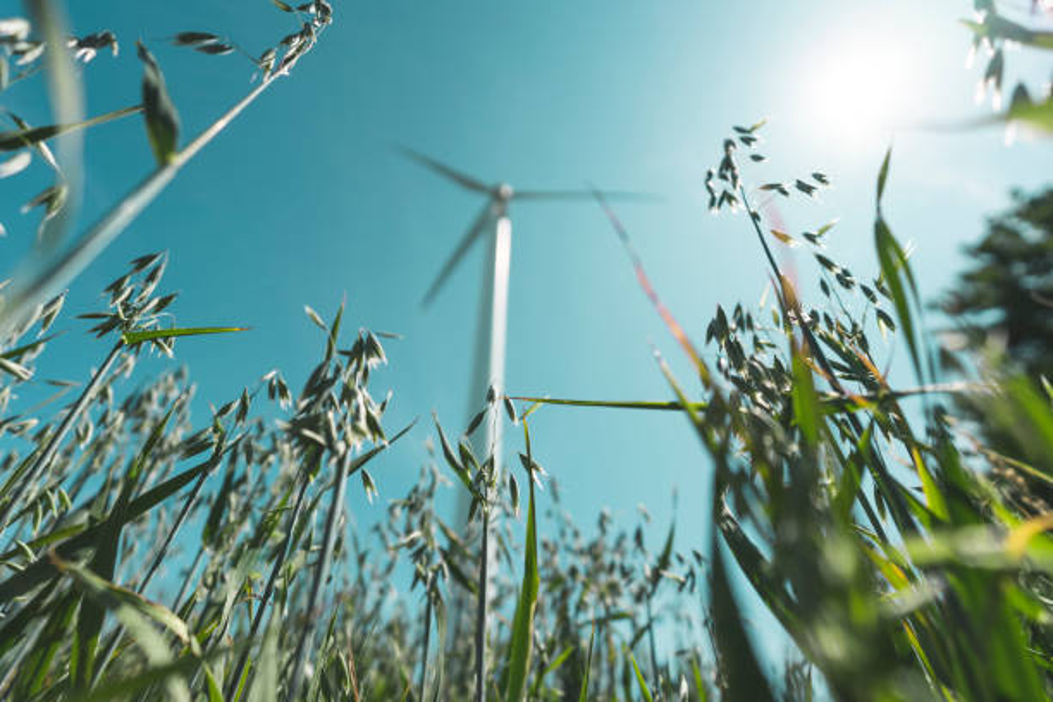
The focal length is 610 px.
How much distance separates the camera from the green leaf at pixel [897, 286]?
(1) 32.4 inches
(2) 10.5 inches
(3) 18.4 inches
(4) 57.0 inches
(3) 18.4 inches
